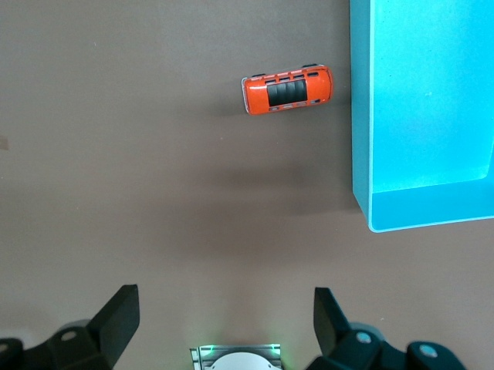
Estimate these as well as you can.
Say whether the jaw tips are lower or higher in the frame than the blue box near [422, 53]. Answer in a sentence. The jaw tips are lower in the frame.
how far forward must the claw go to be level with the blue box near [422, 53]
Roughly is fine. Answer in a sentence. Looking down the gripper's axis, the fingertips are behind the blue box near [422, 53] by 279 mm.
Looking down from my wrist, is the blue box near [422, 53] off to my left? No.
